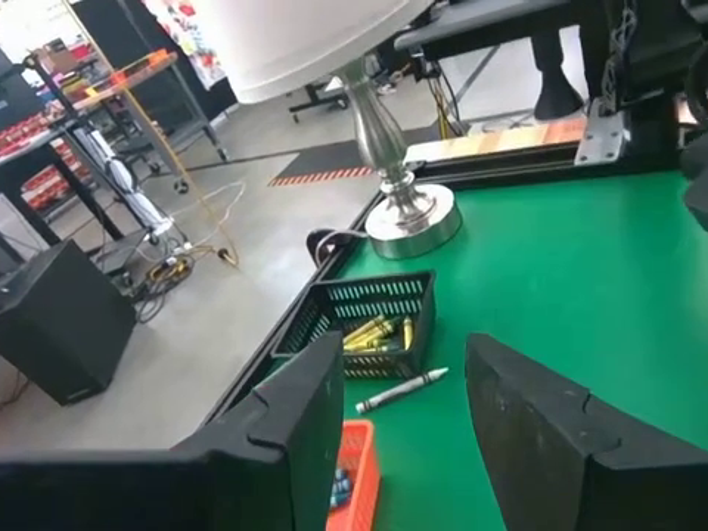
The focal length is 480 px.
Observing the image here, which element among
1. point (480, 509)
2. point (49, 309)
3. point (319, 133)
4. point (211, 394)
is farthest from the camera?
point (319, 133)

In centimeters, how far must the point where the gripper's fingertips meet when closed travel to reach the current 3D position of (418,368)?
34.7

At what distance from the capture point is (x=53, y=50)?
13.093ft

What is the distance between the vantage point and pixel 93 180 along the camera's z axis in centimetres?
358.9

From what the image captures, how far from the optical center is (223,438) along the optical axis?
0.198ft

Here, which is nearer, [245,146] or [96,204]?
[96,204]

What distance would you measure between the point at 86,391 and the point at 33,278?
58.0 centimetres

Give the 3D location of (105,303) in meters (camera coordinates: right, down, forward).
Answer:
(-1.308, 0.198, 2.527)

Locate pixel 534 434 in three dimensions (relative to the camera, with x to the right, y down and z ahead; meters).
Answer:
(0.027, 0.026, 0.072)

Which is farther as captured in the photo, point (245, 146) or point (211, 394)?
point (245, 146)

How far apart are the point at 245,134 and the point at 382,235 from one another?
4.59 meters

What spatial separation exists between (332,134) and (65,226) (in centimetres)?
228.3

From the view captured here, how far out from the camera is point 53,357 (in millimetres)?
2138

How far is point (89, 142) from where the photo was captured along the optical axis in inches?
123.23

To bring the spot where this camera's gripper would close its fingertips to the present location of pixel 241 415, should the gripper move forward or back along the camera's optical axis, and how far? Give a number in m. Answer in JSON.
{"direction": "back", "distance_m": 0.042}

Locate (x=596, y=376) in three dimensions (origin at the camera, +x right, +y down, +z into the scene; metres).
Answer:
(0.195, 0.089, 0.377)

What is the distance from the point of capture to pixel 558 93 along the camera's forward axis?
8.295 feet

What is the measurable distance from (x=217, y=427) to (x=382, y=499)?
1.145ft

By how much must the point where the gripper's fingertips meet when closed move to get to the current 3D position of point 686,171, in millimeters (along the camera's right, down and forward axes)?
(239, -91, 244)

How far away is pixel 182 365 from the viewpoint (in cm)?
219.6

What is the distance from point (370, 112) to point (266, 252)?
222.6 cm

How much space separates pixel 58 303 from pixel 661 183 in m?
2.41

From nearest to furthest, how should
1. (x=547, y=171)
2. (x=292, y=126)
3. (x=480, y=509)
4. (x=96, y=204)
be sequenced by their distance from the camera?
(x=480, y=509) < (x=547, y=171) < (x=96, y=204) < (x=292, y=126)

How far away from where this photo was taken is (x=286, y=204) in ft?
10.32

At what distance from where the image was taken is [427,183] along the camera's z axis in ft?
2.41

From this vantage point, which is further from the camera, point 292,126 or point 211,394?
point 292,126

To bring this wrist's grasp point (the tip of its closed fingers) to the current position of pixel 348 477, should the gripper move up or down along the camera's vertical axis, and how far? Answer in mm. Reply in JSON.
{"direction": "down", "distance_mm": 154}
